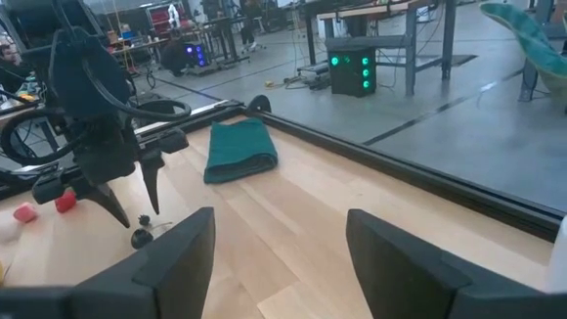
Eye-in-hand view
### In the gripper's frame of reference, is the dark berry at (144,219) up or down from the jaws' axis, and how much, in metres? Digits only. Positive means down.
0.154

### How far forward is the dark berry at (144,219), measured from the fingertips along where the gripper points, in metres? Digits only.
0.285

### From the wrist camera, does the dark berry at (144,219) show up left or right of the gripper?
left

